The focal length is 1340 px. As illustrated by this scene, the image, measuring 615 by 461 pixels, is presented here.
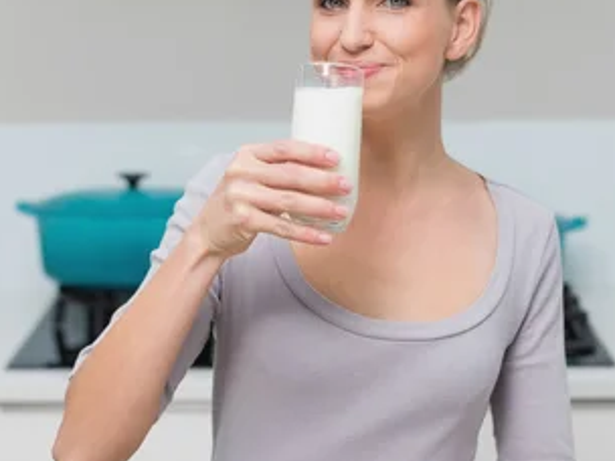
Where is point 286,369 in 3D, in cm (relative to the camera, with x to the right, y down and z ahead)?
(-2, 15, 141)

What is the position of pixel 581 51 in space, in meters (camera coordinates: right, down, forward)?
(0.55, -0.36, 2.68)

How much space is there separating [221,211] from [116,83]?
1.52 metres

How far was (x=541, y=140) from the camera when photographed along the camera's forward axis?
271cm

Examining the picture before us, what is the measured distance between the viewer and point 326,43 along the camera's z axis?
1351 mm

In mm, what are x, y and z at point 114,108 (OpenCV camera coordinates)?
(-393, -249, 2712)

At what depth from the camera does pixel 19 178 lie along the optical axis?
8.96ft

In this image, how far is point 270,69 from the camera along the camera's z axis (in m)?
2.69

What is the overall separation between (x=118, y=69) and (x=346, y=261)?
4.42ft

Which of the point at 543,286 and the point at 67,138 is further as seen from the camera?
the point at 67,138

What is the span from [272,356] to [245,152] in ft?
0.90

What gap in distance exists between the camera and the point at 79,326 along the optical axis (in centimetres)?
242

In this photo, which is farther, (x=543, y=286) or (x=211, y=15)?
(x=211, y=15)

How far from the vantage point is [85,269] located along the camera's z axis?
248 centimetres

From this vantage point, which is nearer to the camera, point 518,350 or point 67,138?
point 518,350

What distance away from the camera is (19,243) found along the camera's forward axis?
276 cm

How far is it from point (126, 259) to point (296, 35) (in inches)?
22.9

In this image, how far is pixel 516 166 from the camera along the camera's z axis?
8.91 feet

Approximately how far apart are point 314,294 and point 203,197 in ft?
0.54

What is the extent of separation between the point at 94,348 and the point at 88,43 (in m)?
1.46

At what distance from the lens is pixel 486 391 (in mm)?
1451
